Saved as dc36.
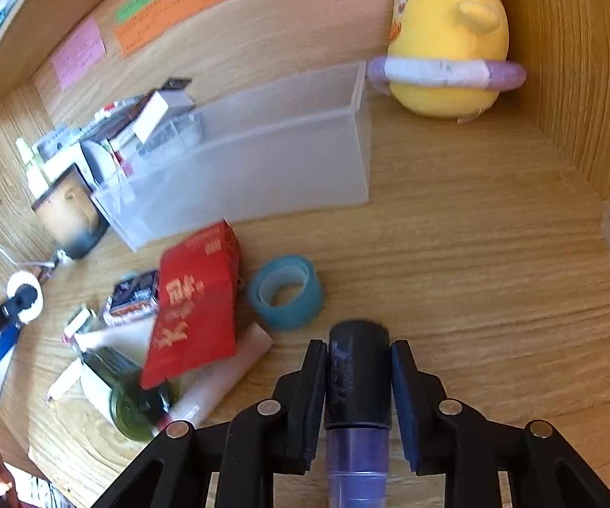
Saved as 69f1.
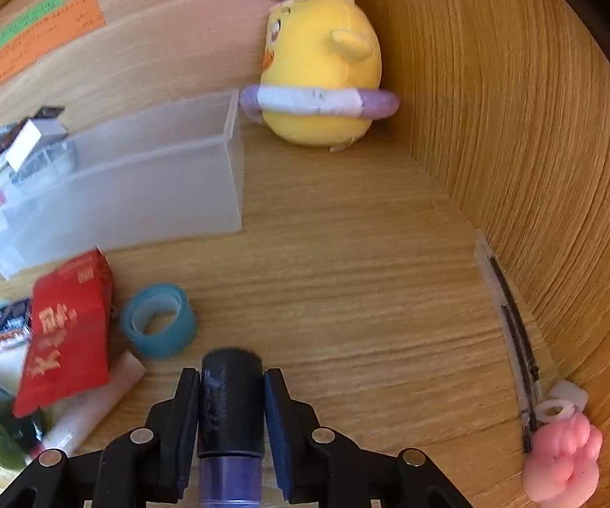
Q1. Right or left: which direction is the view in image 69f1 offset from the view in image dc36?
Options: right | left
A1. right

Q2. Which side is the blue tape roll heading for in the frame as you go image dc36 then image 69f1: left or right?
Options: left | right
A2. left

